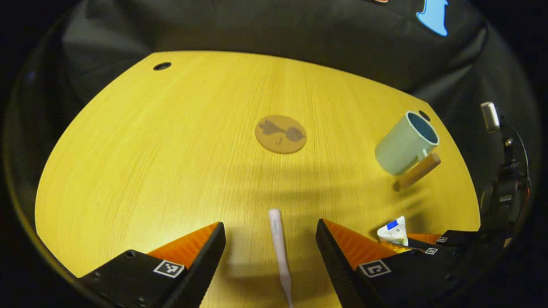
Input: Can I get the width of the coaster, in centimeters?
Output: To grasp the coaster, the gripper must open about 8.6 centimetres.
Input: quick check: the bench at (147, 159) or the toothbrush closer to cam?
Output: Looking at the bench and the toothbrush, what sits nearer the lens is the toothbrush.
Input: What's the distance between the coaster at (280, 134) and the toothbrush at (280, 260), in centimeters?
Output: From the coaster to the toothbrush it is 21.0 centimetres.
